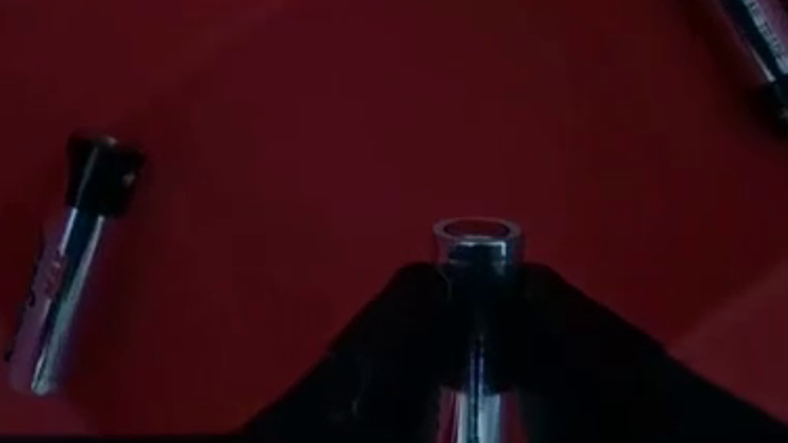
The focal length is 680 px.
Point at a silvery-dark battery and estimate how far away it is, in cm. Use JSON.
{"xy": [103, 164], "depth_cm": 13.0}
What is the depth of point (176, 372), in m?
0.143
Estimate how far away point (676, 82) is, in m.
0.147
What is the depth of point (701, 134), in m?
0.148
